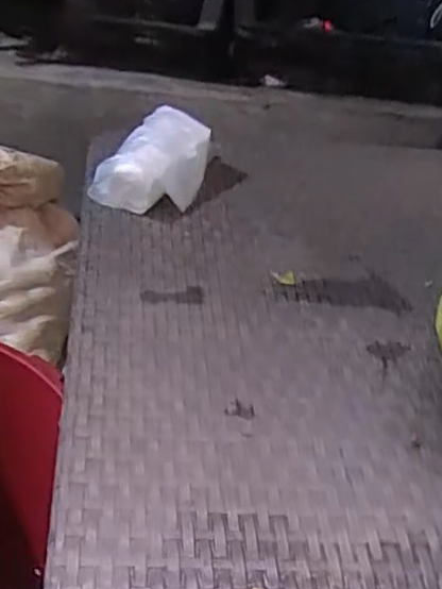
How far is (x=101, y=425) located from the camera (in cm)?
47.0

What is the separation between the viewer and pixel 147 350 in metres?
0.534

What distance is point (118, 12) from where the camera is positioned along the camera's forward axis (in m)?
1.494

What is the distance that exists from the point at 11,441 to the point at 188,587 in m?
0.427

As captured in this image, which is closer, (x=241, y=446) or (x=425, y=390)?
(x=241, y=446)

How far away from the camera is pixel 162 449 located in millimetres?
459

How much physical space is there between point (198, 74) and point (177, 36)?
159mm

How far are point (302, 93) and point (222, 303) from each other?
44.15 inches

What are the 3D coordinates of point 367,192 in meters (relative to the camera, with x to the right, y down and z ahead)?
(0.155, -0.106, 0.763)

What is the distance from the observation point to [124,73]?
62.43 inches

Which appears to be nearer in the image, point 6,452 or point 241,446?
point 241,446

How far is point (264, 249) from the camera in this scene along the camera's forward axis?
66.0cm

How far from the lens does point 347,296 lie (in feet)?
2.072

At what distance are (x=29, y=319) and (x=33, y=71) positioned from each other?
603mm

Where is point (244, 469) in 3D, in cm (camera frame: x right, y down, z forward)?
(1.6, 11.8, 45.6)

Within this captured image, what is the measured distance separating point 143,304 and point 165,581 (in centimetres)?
25.2

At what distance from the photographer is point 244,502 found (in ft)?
1.434

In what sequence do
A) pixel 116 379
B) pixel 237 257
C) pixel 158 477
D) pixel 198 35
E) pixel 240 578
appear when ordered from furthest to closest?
pixel 198 35
pixel 237 257
pixel 116 379
pixel 158 477
pixel 240 578

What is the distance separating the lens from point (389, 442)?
0.494 metres

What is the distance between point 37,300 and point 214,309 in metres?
0.884

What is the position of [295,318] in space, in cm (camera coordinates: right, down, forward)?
(6.4, 2.2, 60.0)

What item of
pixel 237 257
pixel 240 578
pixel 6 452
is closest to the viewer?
pixel 240 578

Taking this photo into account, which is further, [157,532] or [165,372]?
[165,372]
